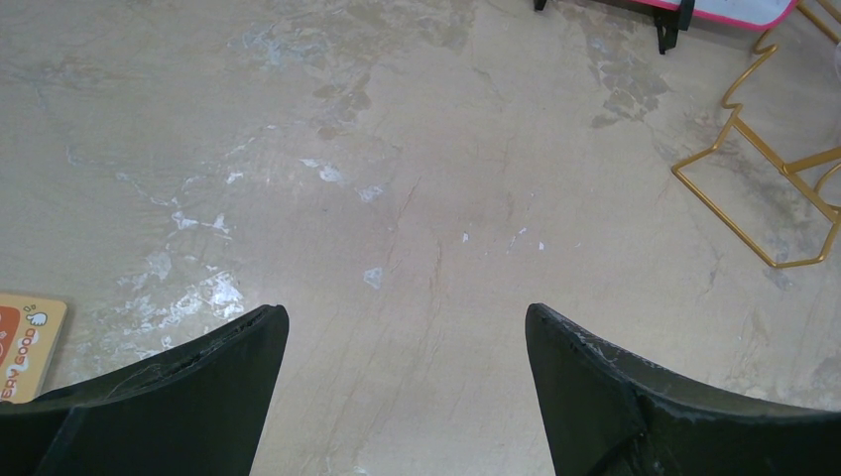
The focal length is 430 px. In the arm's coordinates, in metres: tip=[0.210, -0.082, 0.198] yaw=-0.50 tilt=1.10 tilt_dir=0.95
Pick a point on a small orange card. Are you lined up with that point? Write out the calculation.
Small orange card: at (30, 314)
Where the gripper would land if it went straight down: (359, 335)
Offset right in the image ≈ -0.212 m
Offset up in the image ≈ 0.011 m
Image right, in the arm's axes = (cos(yaw), sin(yaw)) = (cos(-0.50), sin(-0.50)) = (0.878, -0.479)
Image up, in the arm's axes = (-sin(yaw), cos(yaw)) = (0.479, 0.878)
Move = offset right × image right + offset up × image up = -0.212 × (0.878, -0.479) + 0.011 × (0.479, 0.878) = (-0.181, 0.111) m
Target = tip + move = (0.210, -0.082) + (-0.181, 0.111) = (0.029, 0.029) m
Distance to move = √((-0.181)² + 0.111²) = 0.212 m
Lined up (within 0.02 m)? 0.212 ≥ 0.02, so no
